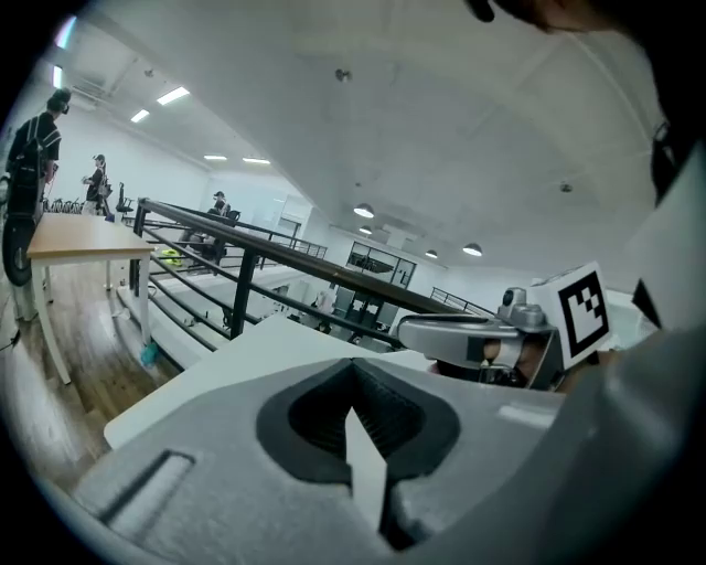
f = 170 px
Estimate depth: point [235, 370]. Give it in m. approximately 0.30m
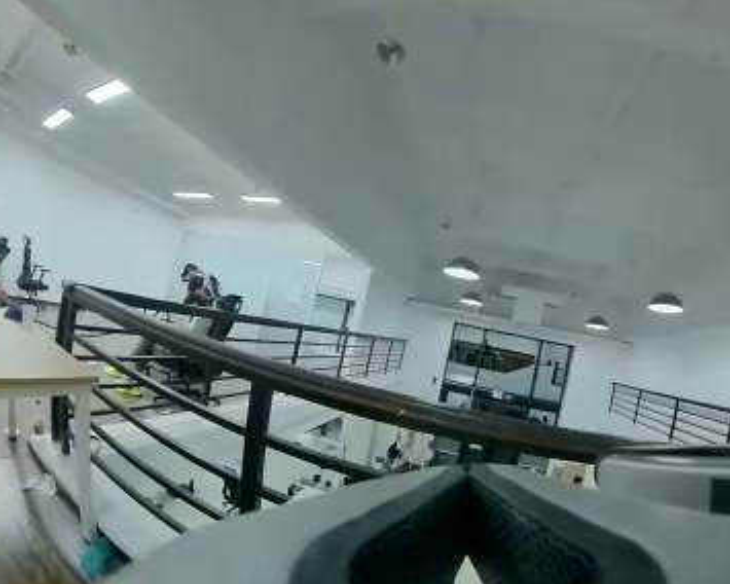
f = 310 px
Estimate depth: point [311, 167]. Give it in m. approximately 3.27m
